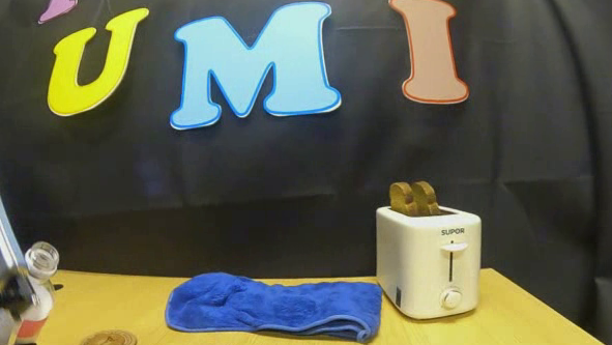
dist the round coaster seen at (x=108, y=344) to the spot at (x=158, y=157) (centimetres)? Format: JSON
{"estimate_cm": 45.3}
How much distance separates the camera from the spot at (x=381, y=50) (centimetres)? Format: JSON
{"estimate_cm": 65.8}
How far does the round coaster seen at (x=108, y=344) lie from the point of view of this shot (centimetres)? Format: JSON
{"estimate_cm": 34.4}
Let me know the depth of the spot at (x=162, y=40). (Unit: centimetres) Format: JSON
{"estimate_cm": 69.2}
